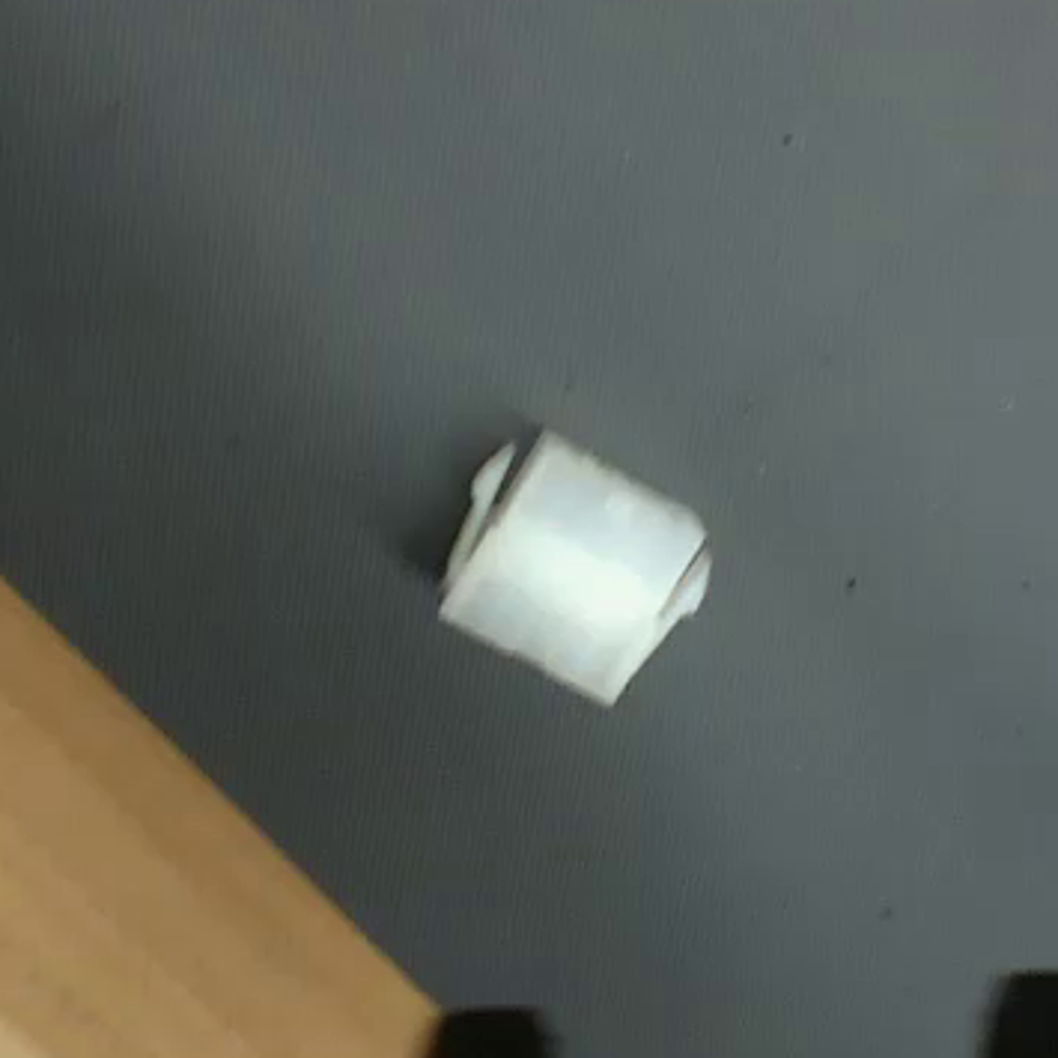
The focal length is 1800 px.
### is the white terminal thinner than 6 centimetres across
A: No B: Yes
B

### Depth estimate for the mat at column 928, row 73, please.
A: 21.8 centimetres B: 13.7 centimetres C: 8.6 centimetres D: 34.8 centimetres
A

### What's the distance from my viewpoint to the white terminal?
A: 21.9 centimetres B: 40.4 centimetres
A

